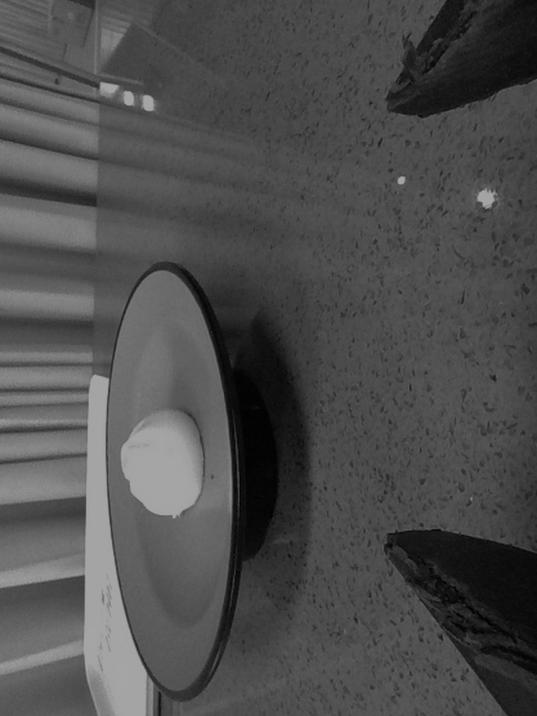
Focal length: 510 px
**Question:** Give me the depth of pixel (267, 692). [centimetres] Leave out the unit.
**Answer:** 25.9

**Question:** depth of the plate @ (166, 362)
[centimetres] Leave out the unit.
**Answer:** 32.7

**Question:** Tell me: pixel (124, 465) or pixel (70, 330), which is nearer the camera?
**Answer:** pixel (124, 465)

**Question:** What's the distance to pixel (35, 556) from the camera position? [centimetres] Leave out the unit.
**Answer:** 66.7

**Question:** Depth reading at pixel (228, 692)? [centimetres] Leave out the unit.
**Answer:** 30.1

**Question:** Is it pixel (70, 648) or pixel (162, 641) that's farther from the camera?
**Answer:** pixel (70, 648)

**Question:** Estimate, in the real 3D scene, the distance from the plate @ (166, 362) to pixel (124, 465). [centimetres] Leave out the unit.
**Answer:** 7.5

